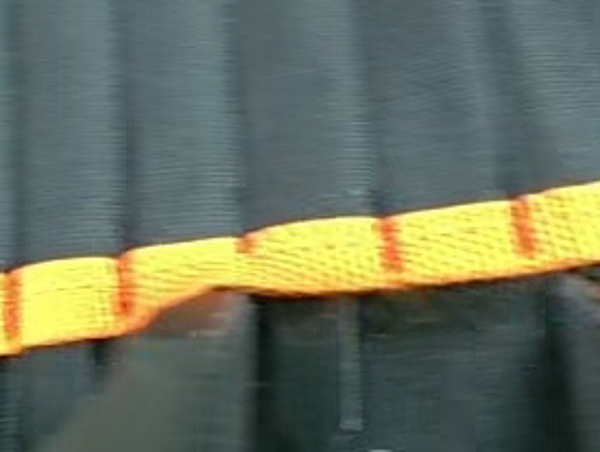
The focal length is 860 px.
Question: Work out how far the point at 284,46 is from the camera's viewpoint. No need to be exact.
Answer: About 5 inches.

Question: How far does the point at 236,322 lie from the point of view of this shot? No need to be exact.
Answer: About 3 inches.

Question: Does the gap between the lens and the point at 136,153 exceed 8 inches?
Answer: No.

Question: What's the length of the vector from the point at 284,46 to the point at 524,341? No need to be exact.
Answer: About 2 inches.

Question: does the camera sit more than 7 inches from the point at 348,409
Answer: No.

